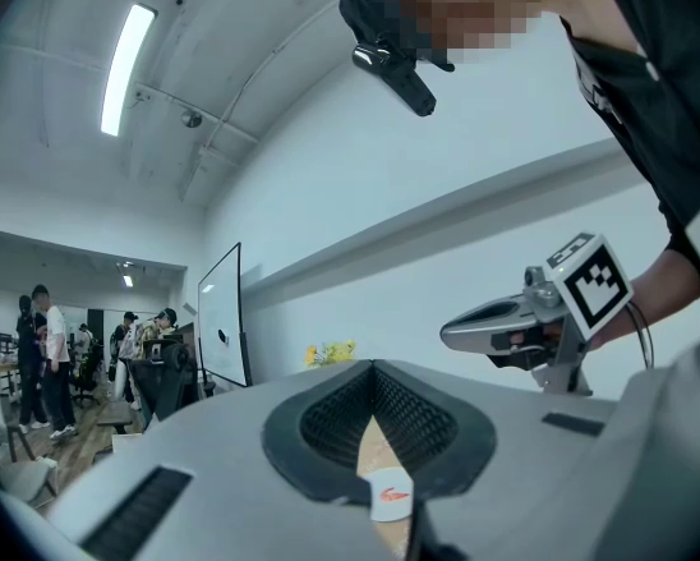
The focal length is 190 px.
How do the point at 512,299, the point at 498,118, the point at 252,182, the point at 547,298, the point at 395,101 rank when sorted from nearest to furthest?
the point at 547,298, the point at 512,299, the point at 498,118, the point at 395,101, the point at 252,182

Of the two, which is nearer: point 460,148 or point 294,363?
point 460,148

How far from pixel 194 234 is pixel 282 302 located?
2.314m

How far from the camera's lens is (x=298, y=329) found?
1238 millimetres

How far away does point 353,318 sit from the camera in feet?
3.203

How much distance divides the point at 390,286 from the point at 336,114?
3.662ft

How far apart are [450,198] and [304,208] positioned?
765mm

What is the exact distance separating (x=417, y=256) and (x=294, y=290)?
834mm

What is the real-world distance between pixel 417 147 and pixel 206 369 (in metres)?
2.409

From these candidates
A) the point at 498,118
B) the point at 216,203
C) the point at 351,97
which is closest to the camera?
the point at 498,118

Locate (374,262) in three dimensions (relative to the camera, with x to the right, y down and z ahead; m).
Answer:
(0.119, -0.085, 0.910)

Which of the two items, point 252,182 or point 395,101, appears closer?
point 395,101

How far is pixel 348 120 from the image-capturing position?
902 mm

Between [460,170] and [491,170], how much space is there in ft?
0.349

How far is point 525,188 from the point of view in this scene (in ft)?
1.668

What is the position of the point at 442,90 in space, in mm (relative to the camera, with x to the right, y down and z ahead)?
(405, -864, 574)

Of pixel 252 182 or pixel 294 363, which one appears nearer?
pixel 294 363

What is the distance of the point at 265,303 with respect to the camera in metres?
1.502

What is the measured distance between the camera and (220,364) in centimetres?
130.7

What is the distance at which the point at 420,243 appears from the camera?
0.775 meters

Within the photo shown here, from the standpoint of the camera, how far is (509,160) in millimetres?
440

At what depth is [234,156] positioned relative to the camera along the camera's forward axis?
1808 millimetres

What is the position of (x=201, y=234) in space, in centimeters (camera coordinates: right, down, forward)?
(-228.2, -65.2, 253.4)
